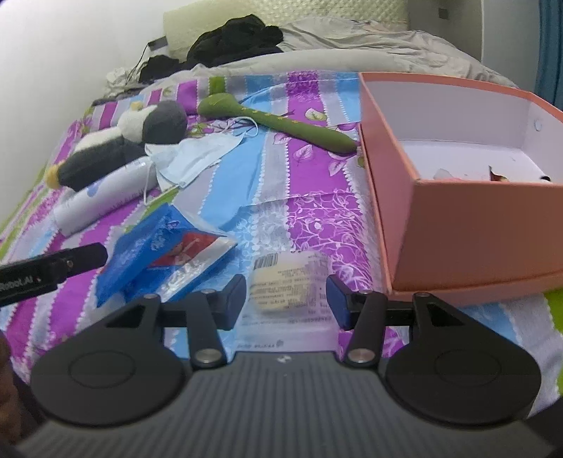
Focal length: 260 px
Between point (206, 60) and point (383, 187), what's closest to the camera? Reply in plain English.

Point (383, 187), it seems.

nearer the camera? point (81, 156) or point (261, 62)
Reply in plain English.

Point (81, 156) is closer to the camera.

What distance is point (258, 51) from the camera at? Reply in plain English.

Close to 85.2 cm.

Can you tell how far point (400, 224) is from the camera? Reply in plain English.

14.5 cm from the camera.

